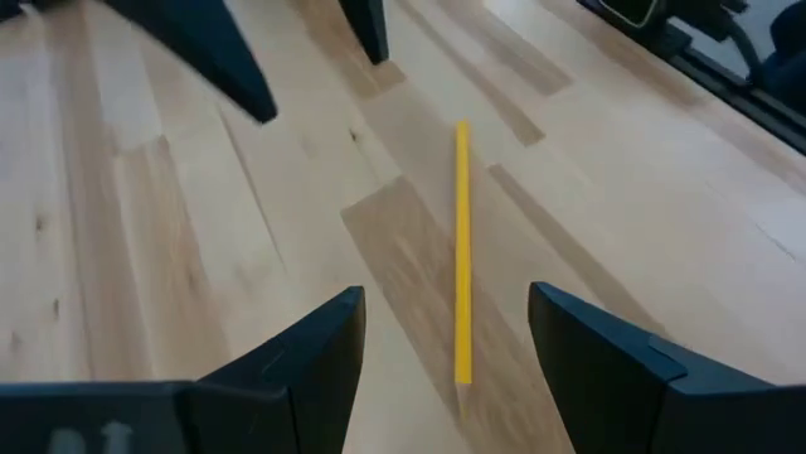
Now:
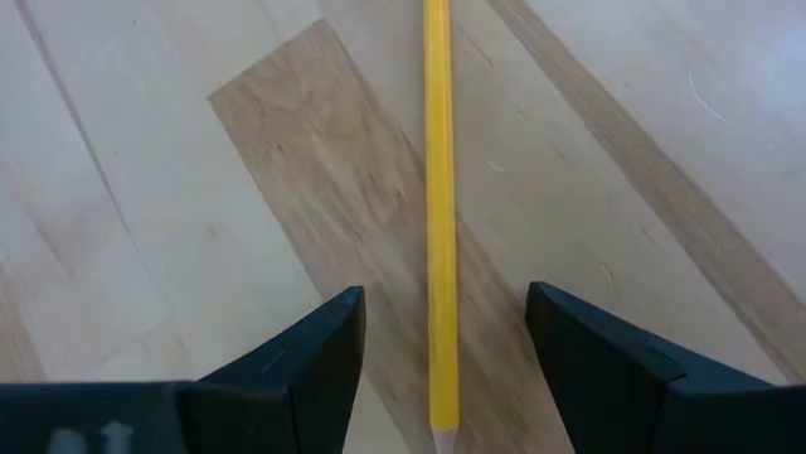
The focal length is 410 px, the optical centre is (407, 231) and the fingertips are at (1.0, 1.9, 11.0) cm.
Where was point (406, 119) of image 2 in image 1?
[445, 224]
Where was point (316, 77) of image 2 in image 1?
[399, 204]
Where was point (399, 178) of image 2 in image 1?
[441, 255]
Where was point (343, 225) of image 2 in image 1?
[410, 278]
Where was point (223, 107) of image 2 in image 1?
[347, 217]
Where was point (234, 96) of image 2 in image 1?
[355, 211]
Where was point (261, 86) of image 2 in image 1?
[369, 207]
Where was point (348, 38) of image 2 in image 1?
[416, 185]
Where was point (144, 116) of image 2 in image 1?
[304, 219]
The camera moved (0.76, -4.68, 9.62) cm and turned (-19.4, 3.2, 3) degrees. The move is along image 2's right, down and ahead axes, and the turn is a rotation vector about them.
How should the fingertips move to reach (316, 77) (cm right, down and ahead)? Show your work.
Same point in image 1: (399, 204)
Lens distortion: small
Without the rotation = (399, 204) rotated by (19.4, -3.2, -3) degrees = (369, 56)
Shift in x = 369 - 316 = 53 px
Pixels from centre = 369 - 407 = -38 px
Depth = (focal length * move right - pixels from centre * move ahead) / shift = (410 * 0.76 - (-38) * 9.62) / 53 = (311.6 - (-365.56)) / 53 = 677.16 / 53 = 12.8 cm
Right of the camera = (x - centre x) * depth / focal length = (316 - 407) * 12.8 / 410 = -2.8 cm
Down from the camera = (y - centre y) * depth / focal length = (77 - 231) * 12.8 / 410 = -4.8 cm
From the fingertips = (right, down, depth) - fingertips = (-2.8, -4.8, 12.8) - (1.0, 1.9, 11.0) = (-3.8, -6.7, 1.8) cm
Between the fingers? no
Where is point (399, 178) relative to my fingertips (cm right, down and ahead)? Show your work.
Same point in image 1: (441, 255)
Lens distortion: small
Without the rotation = (441, 255) rotated by (19.4, -3.2, -3) degrees = (416, 112)
Shift in y = 112 - 178 = -66 px
Pixels from centre = 112 - 231 = -119 px
Depth = (focal length * move down - pixels from centre * move ahead) / shift = (410 * (-4.68) - (-119) * 9.62) / (-66) = (-1918.8 - (-1144.78)) / (-66) = -774.02 / (-66) = 11.7 cm
Right of the camera = (x - centre x) * depth / focal length = (399 - 407) * 11.7 / 410 = -0.2 cm
Down from the camera = (y - centre y) * depth / focal length = (178 - 231) * 11.7 / 410 = -1.5 cm
From the fingertips = (right, down, depth) - fingertips = (-0.2, -1.5, 11.7) - (1.0, 1.9, 11.0) = (-1.2, -3.4, 0.7) cm
Between the fingers? no
